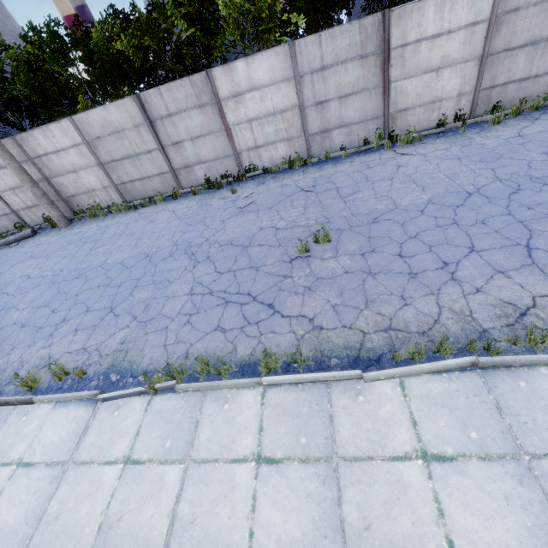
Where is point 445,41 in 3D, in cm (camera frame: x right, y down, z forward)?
(527, -713, 841)

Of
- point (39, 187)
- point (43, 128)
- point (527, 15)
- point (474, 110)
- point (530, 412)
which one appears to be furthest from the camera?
point (39, 187)

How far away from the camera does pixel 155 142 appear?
11.0 metres

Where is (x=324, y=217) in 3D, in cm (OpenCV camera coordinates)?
(138, -154, 753)

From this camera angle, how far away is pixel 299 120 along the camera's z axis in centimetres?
1023

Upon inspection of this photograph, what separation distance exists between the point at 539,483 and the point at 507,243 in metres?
4.01

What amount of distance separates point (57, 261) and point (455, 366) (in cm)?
1219

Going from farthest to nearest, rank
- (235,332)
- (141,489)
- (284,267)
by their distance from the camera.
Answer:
(284,267) → (235,332) → (141,489)

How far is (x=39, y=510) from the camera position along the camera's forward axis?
3779mm

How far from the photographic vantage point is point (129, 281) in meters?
7.67

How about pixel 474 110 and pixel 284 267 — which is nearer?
pixel 284 267

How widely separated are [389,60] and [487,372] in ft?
32.1

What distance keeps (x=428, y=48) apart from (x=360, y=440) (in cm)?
1109

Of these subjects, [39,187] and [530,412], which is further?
[39,187]

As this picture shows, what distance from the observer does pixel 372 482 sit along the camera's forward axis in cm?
309

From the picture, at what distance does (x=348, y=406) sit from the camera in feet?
12.3

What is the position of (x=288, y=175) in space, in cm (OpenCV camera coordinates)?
(57, -377, 1045)

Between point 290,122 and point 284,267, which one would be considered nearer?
point 284,267

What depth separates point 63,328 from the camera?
6809 mm

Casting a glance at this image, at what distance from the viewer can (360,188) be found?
8211 millimetres

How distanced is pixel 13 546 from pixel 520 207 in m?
10.2

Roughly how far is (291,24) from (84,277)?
12.2m

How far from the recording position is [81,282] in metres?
8.30
